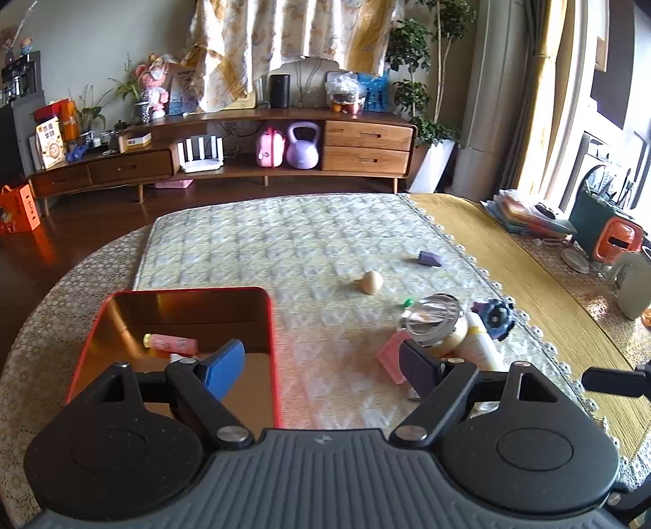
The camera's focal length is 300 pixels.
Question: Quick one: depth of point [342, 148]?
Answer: approximately 61.4 inches

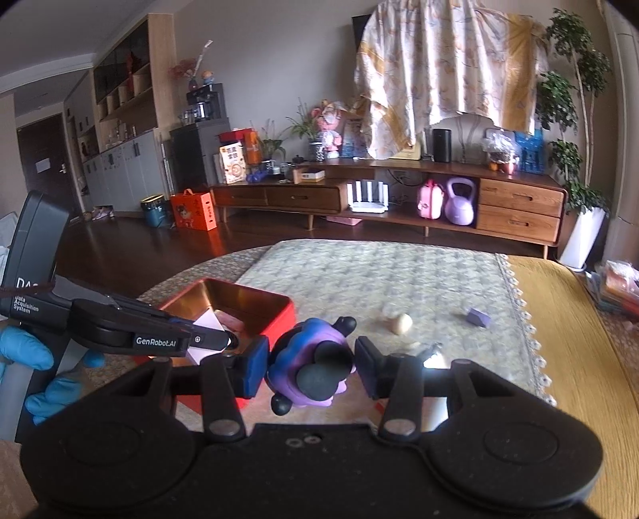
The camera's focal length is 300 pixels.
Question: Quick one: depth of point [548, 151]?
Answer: approximately 49.5 inches

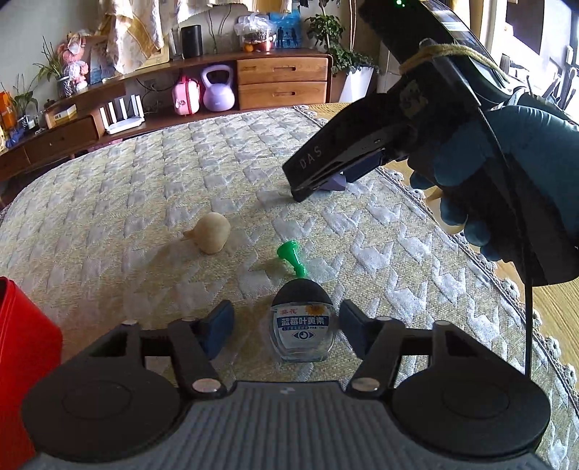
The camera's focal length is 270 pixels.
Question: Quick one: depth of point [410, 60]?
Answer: approximately 3.7 inches

